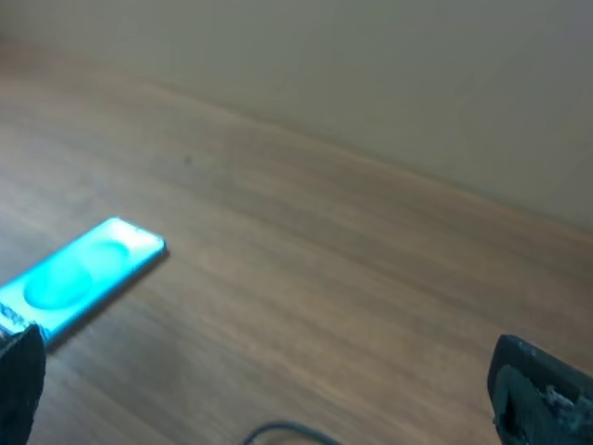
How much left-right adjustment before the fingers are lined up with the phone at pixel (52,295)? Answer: 0.166 meters to the left.
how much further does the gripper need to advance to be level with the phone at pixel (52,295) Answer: About 0.212 meters.
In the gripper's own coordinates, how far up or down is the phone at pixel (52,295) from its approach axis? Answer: 0.150 meters down.
